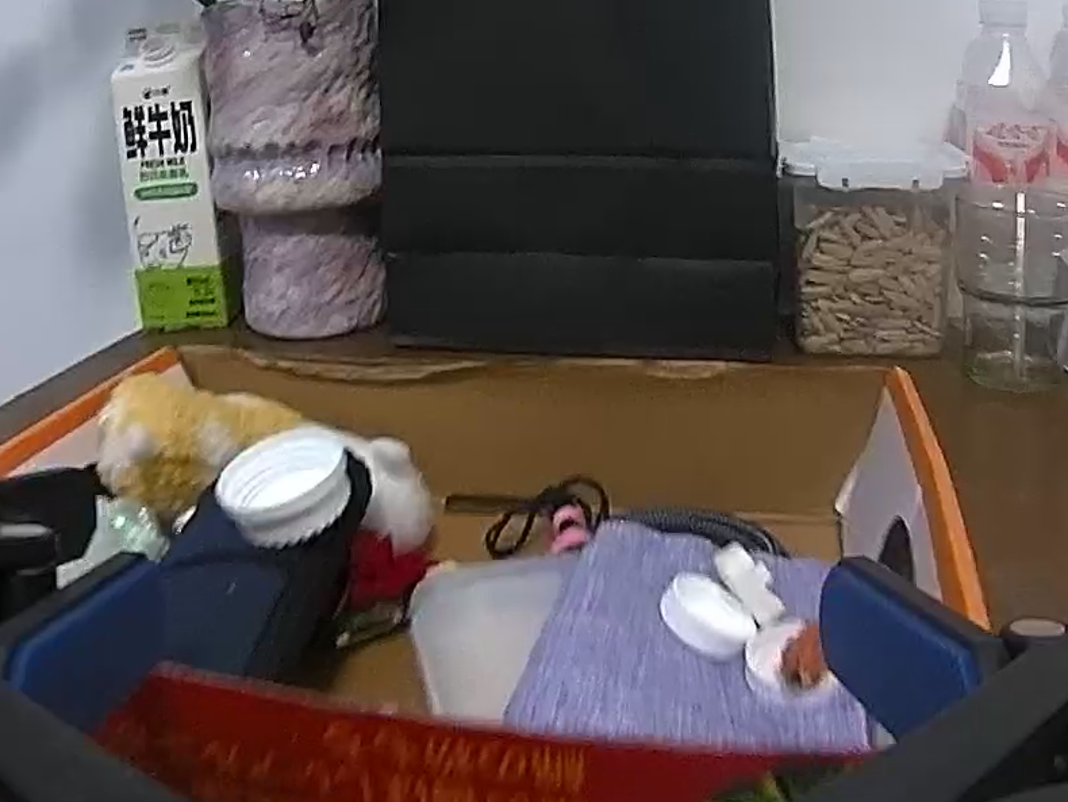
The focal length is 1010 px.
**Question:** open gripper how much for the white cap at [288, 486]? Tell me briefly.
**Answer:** Just about 4.0 centimetres.

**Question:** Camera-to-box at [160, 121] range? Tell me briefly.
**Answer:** The box at [160, 121] sits about 71.9 centimetres away.

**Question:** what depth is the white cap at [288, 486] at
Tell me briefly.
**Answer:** Somewhere near 29.9 centimetres.

